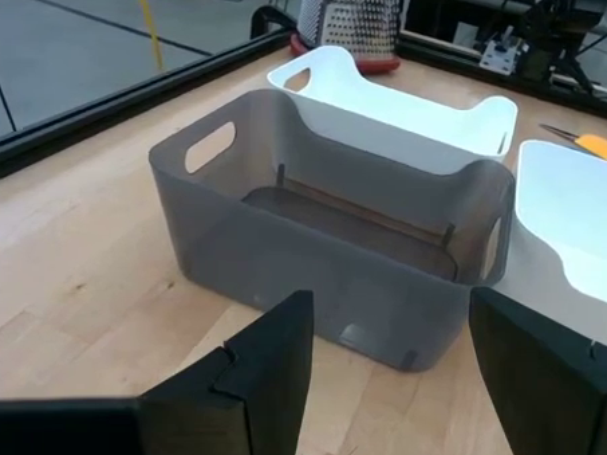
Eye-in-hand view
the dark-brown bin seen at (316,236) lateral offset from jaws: Left 1.0 inches.
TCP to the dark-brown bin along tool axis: 3.7 inches.
